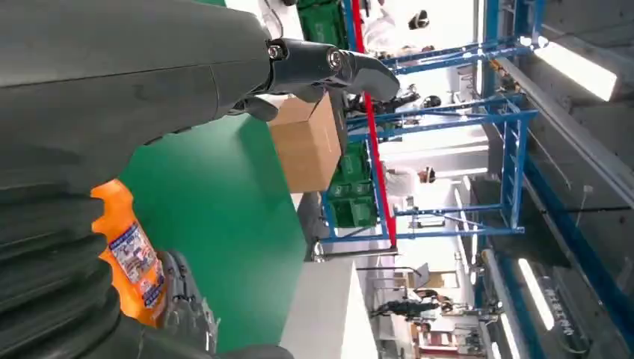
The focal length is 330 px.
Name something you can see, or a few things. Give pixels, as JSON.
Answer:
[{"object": "bottle", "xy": [131, 258]}]

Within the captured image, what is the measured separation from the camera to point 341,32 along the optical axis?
2237 millimetres

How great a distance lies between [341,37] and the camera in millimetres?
2254
